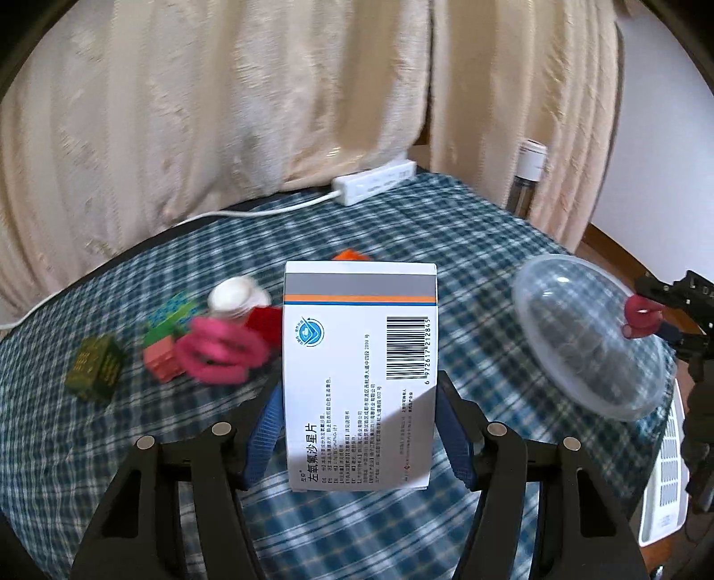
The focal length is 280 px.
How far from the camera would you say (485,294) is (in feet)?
0.905

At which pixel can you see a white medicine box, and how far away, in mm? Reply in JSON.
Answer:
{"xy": [359, 370], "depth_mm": 104}

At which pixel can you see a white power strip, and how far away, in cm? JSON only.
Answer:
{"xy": [375, 183], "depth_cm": 43.8}

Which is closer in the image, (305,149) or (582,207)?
(305,149)

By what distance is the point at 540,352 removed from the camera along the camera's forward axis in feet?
0.604

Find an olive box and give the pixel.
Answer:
(94, 366)

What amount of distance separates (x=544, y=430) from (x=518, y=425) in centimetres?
2.7

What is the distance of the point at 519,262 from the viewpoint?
1.044 feet

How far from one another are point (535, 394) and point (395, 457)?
165mm

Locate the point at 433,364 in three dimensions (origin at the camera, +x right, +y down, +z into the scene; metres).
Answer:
(0.030, 0.025, 0.106)

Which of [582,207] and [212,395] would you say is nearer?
[212,395]

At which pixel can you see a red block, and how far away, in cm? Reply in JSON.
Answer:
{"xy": [263, 321], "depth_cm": 22.6}

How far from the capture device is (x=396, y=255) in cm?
32.4

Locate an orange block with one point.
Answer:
(350, 255)

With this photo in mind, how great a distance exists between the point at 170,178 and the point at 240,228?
16.0 centimetres

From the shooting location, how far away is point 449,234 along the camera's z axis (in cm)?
36.1

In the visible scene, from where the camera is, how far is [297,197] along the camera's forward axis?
44.8 centimetres

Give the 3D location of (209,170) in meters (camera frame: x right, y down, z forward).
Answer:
(-0.232, -0.205, 0.350)

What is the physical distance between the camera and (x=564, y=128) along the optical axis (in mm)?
548

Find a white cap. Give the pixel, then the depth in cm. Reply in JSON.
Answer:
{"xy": [236, 296], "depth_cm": 25.0}

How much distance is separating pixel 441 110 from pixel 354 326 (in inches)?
23.51

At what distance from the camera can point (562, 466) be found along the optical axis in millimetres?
50

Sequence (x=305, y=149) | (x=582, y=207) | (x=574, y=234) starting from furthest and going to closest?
1. (x=574, y=234)
2. (x=582, y=207)
3. (x=305, y=149)
